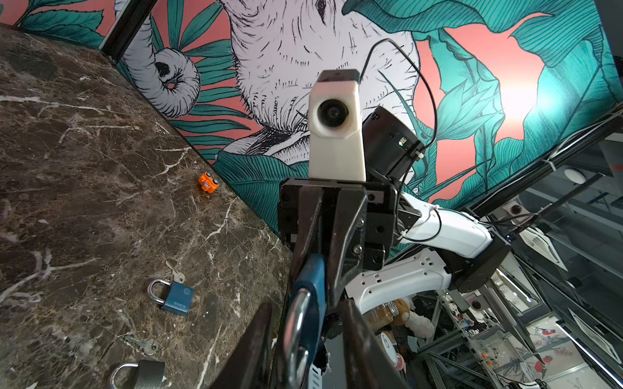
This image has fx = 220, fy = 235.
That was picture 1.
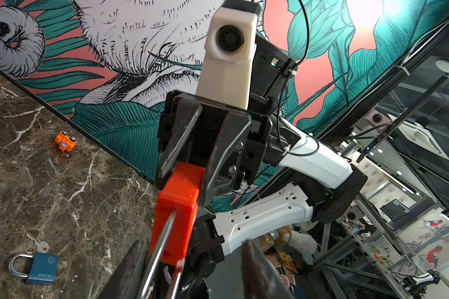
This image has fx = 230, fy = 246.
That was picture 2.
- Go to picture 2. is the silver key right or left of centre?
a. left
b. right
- a
